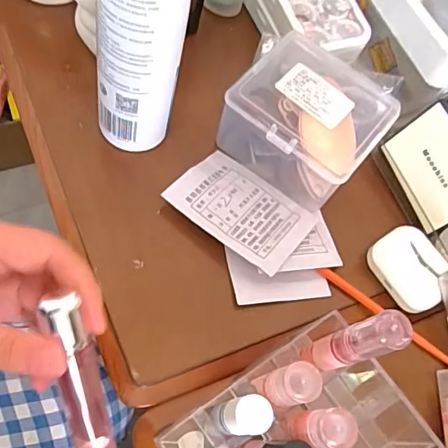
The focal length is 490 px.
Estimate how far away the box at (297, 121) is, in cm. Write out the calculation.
Endpoints: (241, 76), (361, 163)
Physical span ~ 10.9 cm
Span in pixels = sqrt((361 - 241)**2 + (163 - 76)**2) = 148 px
Distance = focal length * physical span / span in pixels = 490 * 10.9 / 148 = 36.1 cm
